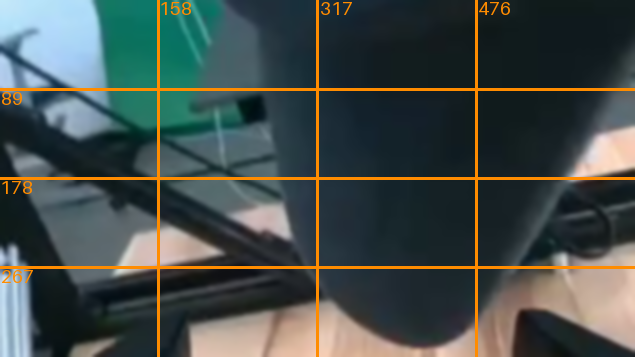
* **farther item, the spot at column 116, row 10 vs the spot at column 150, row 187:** the spot at column 116, row 10
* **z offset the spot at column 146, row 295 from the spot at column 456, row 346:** 15.6 cm
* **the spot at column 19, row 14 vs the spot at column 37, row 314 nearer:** the spot at column 37, row 314
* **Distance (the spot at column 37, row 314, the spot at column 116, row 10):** 269.5 cm
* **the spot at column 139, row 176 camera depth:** 59.1 cm
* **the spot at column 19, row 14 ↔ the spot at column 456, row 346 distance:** 284.4 cm
